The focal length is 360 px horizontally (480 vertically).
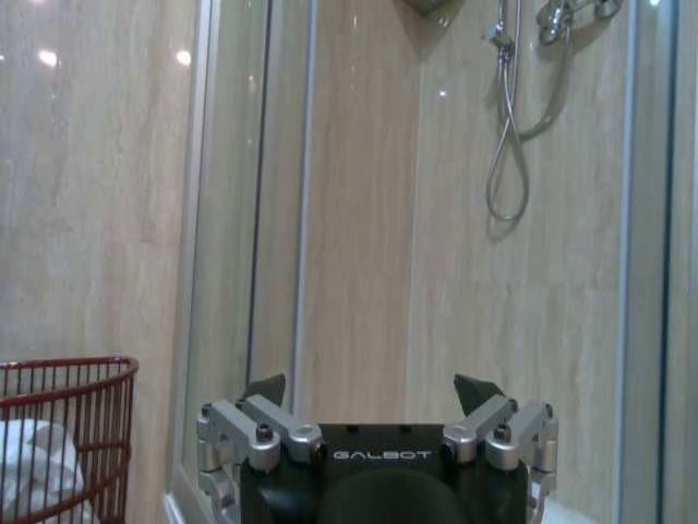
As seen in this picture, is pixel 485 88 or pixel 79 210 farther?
pixel 485 88

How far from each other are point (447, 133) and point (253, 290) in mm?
1018

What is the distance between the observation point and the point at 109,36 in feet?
2.675

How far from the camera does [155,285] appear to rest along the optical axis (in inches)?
34.25

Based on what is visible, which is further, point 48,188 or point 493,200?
point 493,200

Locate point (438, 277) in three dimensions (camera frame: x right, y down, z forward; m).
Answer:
(0.325, 0.034, 1.338)

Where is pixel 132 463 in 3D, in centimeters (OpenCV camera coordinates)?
(-52.7, 35.3, 82.8)

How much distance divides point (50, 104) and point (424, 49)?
4.208 feet

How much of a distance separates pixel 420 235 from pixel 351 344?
1.452ft

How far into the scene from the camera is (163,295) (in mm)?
880

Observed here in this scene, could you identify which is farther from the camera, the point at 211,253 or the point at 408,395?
the point at 408,395

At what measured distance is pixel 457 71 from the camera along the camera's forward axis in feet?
4.454

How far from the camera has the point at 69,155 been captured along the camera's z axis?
76.9cm

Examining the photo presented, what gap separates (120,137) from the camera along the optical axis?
82.8 cm

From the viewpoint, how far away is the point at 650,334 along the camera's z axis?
1.733 feet

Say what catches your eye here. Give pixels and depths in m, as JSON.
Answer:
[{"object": "hamper", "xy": [65, 377], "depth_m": 0.746}]

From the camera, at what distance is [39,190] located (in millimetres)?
738

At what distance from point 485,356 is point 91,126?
1195mm
